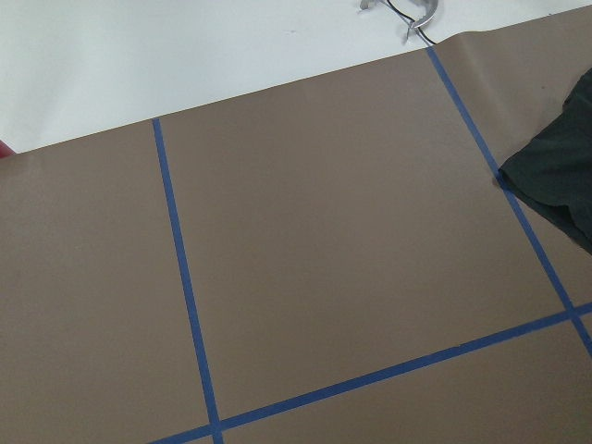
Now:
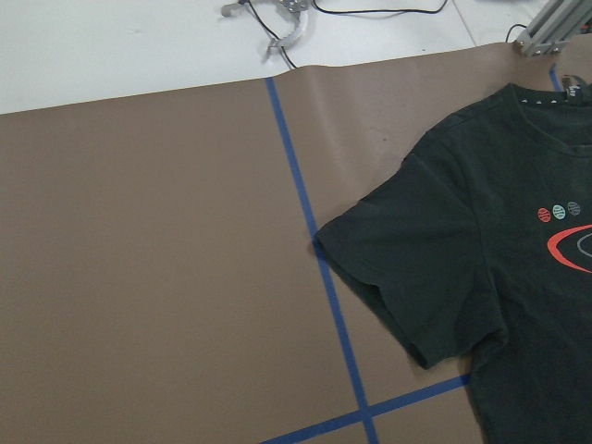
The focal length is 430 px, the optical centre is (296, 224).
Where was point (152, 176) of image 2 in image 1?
[348, 135]
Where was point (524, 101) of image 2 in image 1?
out of view
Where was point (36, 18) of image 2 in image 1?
[212, 32]
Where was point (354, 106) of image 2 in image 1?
[510, 61]
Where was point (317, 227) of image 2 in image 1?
[497, 164]
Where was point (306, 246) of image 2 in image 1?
[491, 180]
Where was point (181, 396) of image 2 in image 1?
[409, 304]
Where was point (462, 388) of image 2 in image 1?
out of view
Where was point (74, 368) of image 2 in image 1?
[319, 285]
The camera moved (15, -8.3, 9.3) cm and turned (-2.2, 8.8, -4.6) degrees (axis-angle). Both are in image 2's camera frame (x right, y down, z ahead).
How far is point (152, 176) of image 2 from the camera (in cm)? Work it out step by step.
Match in image 1: (348, 135)
Lens distortion: small
Without the rotation = (348, 135) rotated by (2.2, -8.8, 4.6) degrees = (290, 120)
Parallax in x = 290 - 152 = 138 px
Pixels from centre = 290 - 296 = -6 px
Depth = (focal length * move right - pixels from centre * move ahead) / parallax = (430 * 15 - (-6) * 9.3) / 138 = (6450 - (-55.8)) / 138 = 6505.8 / 138 = 47.1 cm
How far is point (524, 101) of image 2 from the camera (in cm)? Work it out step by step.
Match in image 1: out of view, so can't triangulate
Depth by eye: about 58.3 cm
